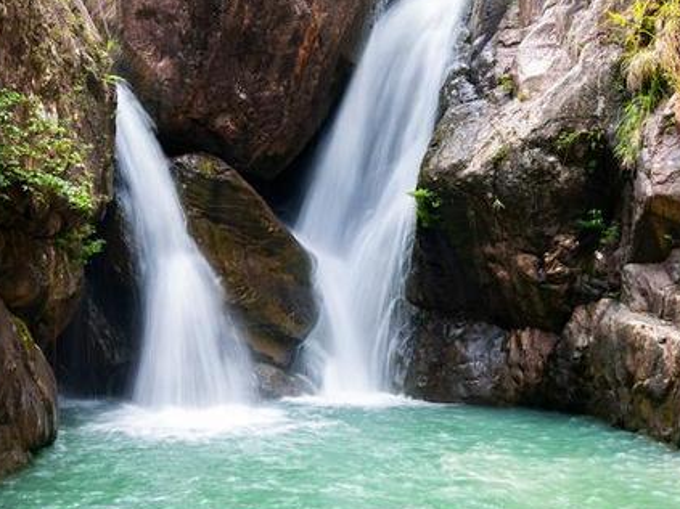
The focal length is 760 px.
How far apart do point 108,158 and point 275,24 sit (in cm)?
540

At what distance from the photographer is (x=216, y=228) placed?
12.6 metres

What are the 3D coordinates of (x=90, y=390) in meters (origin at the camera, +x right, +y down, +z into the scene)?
(-3.77, 2.07, 11.36)

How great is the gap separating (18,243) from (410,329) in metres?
7.17

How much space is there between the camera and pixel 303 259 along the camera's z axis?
13.3 meters

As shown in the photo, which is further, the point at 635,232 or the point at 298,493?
the point at 635,232

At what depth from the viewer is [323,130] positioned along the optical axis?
1621cm

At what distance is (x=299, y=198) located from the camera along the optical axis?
52.7 feet

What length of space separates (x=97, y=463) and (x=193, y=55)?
821cm

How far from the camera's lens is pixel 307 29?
13.7 m

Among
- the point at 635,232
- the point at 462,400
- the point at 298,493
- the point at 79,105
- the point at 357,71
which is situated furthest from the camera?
the point at 357,71

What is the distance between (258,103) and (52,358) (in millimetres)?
5902

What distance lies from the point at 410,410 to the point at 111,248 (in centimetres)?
503

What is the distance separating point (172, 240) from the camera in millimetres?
11951

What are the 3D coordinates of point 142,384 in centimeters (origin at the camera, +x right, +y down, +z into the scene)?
(-290, 191, 1104)

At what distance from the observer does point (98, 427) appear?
8.85m

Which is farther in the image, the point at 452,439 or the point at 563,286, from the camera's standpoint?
the point at 563,286

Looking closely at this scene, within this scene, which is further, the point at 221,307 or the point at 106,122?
the point at 221,307

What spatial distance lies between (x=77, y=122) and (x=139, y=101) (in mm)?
5170

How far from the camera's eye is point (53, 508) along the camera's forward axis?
566cm

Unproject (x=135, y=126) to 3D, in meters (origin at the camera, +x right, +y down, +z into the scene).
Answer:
(-3.38, -2.12, 12.50)

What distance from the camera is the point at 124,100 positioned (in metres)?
12.7

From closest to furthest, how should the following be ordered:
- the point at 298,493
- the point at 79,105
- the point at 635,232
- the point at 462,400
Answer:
the point at 298,493 → the point at 79,105 → the point at 635,232 → the point at 462,400
